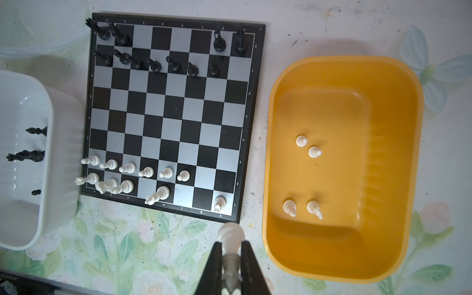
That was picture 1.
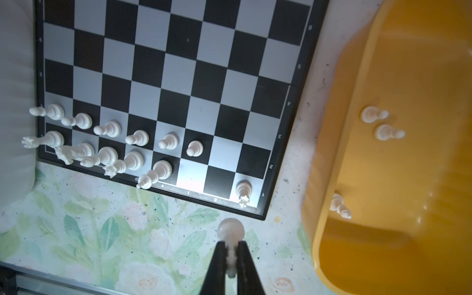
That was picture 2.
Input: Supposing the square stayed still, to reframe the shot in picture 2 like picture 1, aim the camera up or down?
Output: up
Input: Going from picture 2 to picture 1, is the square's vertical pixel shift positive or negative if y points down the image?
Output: positive
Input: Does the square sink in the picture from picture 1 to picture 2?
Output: no
